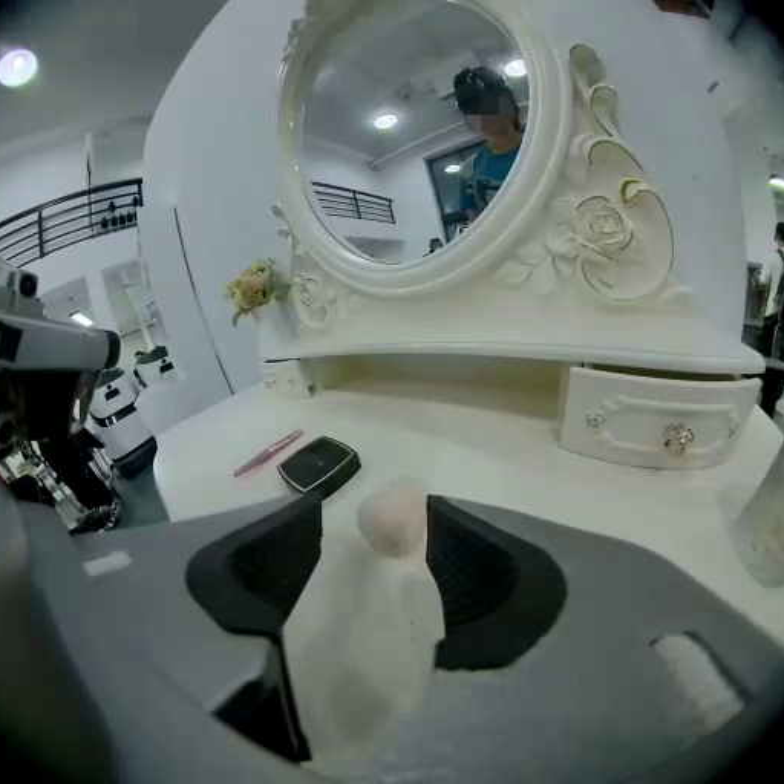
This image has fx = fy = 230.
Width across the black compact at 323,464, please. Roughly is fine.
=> ~0.06m
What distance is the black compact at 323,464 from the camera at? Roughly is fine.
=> ~0.20m
